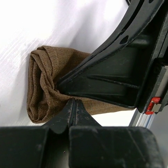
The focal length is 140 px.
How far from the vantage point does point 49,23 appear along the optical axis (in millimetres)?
158

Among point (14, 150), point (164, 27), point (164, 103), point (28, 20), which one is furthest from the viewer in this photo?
point (28, 20)

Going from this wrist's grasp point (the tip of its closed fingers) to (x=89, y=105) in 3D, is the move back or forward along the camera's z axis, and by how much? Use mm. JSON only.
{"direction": "forward", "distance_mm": 31}

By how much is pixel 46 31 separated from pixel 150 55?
0.374ft

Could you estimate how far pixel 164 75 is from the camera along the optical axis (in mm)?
107

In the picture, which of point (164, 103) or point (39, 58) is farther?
point (39, 58)

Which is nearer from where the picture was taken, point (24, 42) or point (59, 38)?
point (24, 42)

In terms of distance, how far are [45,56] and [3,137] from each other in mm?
120

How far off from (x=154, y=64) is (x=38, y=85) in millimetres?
112

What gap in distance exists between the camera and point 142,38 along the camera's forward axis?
0.107 metres

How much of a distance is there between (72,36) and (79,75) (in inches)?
2.95

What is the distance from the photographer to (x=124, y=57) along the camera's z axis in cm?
12.2

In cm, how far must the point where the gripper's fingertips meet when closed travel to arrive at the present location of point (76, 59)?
5.2

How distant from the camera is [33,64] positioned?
146 millimetres

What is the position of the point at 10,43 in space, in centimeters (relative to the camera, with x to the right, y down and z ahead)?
(-7.3, -4.0, 13.3)

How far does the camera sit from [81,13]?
7.35 inches

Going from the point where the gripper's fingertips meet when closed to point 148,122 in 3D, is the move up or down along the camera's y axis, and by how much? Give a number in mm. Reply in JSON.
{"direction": "down", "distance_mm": 98}

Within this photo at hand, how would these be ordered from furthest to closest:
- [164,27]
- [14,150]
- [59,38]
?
1. [59,38]
2. [164,27]
3. [14,150]

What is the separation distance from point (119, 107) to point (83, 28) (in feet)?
0.450

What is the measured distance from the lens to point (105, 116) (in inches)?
10.33

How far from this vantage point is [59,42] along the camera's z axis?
171 millimetres

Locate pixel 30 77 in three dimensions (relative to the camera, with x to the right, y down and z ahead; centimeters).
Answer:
(-5.7, -0.7, 14.5)

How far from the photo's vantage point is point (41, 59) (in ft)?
0.457

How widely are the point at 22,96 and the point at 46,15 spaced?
0.308 ft

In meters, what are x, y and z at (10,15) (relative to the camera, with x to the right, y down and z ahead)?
(-0.071, -0.066, 0.130)

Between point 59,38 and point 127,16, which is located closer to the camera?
point 127,16

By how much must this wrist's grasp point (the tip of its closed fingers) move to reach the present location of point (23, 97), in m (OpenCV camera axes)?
(-0.058, -0.003, 0.001)
